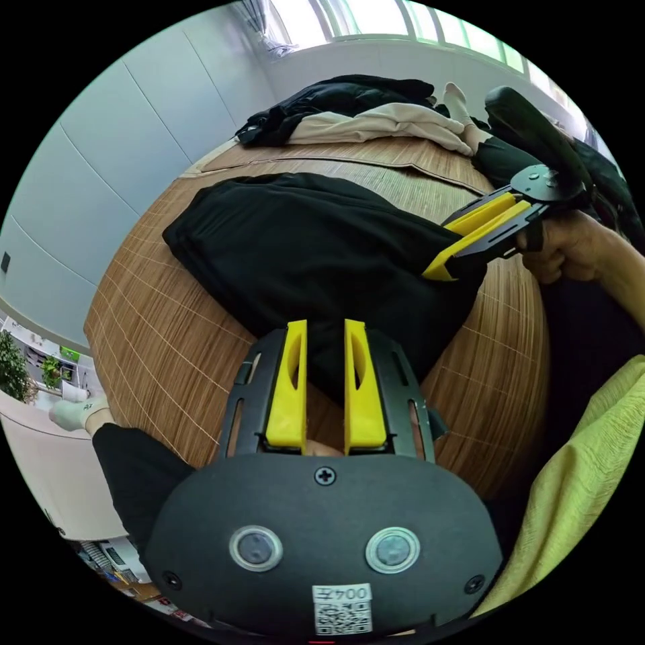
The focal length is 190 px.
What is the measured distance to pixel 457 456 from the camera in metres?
0.15

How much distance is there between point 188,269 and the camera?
29.1cm

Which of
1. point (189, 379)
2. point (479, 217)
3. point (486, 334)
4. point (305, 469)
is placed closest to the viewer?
point (305, 469)

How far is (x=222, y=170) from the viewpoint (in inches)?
18.29

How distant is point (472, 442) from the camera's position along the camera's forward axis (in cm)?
15.3

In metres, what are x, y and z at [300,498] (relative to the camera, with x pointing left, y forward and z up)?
(0.007, 0.041, -0.048)

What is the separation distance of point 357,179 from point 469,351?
0.36 meters

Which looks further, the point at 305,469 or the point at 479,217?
the point at 479,217

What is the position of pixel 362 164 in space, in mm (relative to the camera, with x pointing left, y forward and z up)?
(-80, 319, 358)

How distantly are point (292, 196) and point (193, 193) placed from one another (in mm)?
524

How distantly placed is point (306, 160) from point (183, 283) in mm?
403

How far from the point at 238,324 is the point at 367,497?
24.5 cm

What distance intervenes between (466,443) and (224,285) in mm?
361

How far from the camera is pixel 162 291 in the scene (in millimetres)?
305

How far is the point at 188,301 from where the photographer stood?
0.905 feet

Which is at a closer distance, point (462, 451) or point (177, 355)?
point (462, 451)

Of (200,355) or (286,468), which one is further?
(200,355)

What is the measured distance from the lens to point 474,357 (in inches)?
7.05

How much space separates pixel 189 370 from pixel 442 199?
19.82 inches

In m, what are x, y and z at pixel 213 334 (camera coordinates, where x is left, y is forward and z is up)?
(0.160, 0.243, -0.009)

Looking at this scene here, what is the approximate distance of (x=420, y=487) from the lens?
0.135ft

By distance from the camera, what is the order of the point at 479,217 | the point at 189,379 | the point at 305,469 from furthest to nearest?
the point at 189,379
the point at 479,217
the point at 305,469

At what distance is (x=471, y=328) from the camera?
189 millimetres
